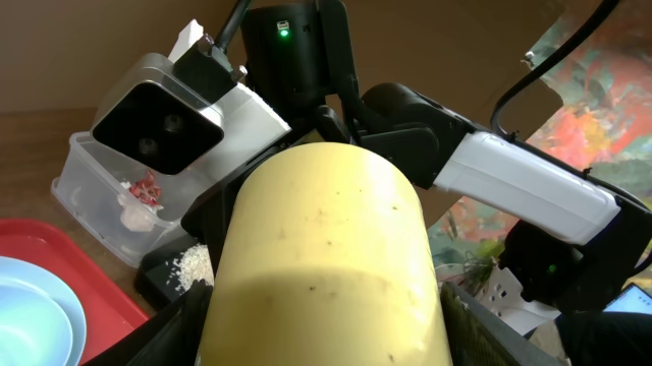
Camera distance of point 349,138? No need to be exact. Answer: Looks like 18 centimetres.
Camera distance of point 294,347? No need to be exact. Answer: Looks like 7 centimetres.
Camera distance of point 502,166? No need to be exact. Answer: Looks like 25 centimetres.
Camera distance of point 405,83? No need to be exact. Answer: Looks like 83 centimetres.
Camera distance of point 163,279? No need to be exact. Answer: Looks like 48 centimetres.
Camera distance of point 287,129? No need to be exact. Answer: Looks like 16 centimetres.
